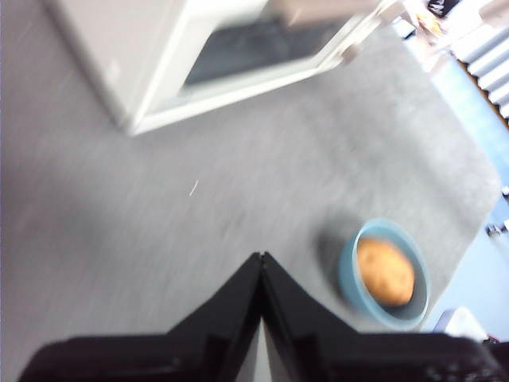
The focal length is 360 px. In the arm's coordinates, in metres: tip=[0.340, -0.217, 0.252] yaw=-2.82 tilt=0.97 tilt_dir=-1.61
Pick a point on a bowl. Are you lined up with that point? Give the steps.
Bowl: pixel (350, 271)
Going straight down, the gripper lands at: (132, 352)
Offset right in the picture ≈ 0.212 m
Offset up in the picture ≈ 0.088 m
Picture right, in the arm's axes = (cos(yaw), sin(yaw)) = (cos(-2.82), sin(-2.82)) = (-0.949, -0.316)
Picture up, in the arm's axes = (-sin(yaw), cos(yaw)) = (0.316, -0.949)
Move = offset right × picture right + offset up × picture up = 0.212 × (-0.949, -0.316) + 0.088 × (0.316, -0.949) = (-0.173, -0.151) m
Target = tip + move = (0.340, -0.217) + (-0.173, -0.151) = (0.167, -0.368) m
Length of the move = √((-0.173)² + (-0.151)²) = 0.230 m
Lined up (within 0.02 m)? 0.230 ≥ 0.02, so no
